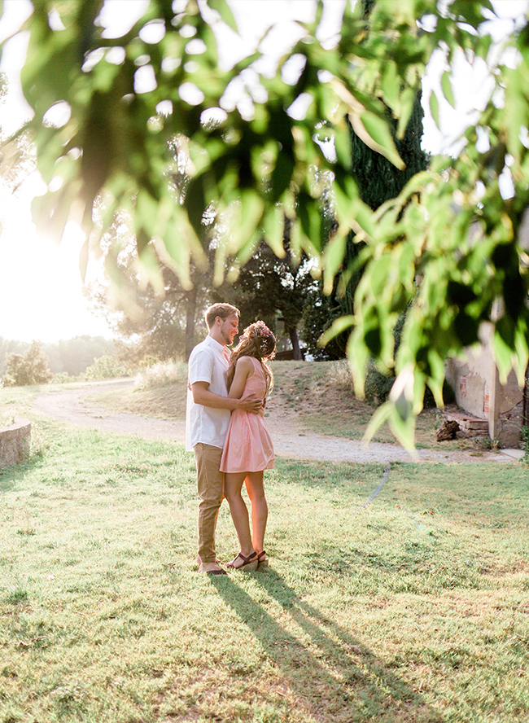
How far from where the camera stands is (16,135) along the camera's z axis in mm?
1152

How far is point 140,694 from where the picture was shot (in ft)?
9.49

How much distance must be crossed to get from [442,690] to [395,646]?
426 mm

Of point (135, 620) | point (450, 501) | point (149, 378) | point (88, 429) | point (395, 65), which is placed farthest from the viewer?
point (149, 378)

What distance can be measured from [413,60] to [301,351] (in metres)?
26.8

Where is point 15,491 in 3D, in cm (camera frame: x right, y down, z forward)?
(-304, 158, 707)

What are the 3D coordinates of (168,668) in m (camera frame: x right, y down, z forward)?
(-0.52, 1.65, 3.13)

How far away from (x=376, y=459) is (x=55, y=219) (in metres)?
8.85

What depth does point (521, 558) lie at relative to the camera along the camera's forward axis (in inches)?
193

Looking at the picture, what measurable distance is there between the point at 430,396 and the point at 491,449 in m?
4.09

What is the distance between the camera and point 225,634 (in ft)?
11.5

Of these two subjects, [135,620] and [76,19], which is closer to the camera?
[76,19]

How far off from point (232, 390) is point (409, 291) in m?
3.19

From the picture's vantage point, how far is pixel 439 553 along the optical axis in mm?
4965

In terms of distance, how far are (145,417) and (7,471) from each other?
24.9 ft

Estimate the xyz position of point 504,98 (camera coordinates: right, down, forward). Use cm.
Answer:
(55, -60, 133)

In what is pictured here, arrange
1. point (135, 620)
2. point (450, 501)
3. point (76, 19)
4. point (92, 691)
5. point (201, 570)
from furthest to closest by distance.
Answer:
point (450, 501) > point (201, 570) > point (135, 620) > point (92, 691) > point (76, 19)

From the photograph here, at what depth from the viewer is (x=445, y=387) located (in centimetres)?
1396

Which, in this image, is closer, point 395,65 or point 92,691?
point 395,65

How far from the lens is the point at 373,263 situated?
1.30 m

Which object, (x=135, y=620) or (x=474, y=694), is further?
(x=135, y=620)

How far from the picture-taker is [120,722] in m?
2.67

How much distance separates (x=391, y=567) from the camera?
4.65 metres
